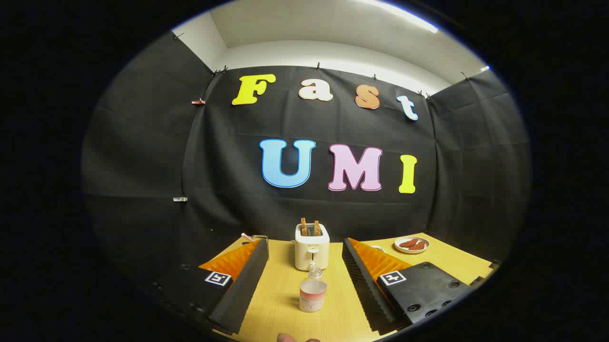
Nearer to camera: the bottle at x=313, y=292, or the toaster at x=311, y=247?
The bottle
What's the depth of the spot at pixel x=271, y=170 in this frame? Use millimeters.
About 826 mm
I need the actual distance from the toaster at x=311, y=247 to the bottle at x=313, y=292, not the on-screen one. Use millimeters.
About 233 mm
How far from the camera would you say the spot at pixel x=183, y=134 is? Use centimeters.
About 67.4 cm
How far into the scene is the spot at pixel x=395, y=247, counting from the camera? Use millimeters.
About 626 mm
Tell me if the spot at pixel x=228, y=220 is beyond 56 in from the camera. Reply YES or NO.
NO
